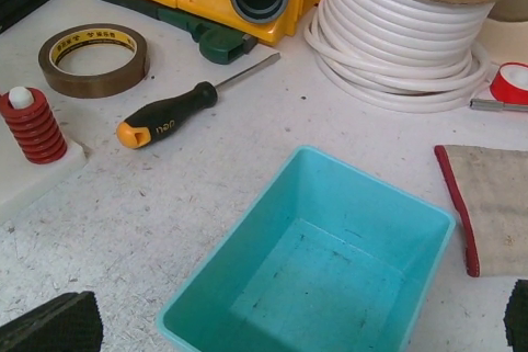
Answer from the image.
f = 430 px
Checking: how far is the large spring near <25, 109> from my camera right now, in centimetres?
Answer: Estimated at 29.0 centimetres.
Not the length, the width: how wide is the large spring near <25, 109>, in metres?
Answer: I'd say 0.029 metres.
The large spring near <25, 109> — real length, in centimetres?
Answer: 6.1 centimetres, roughly.
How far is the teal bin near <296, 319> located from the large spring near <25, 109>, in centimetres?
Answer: I'd say 23.2 centimetres.
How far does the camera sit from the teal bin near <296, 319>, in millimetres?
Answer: The teal bin near <296, 319> sits about 272 millimetres away.
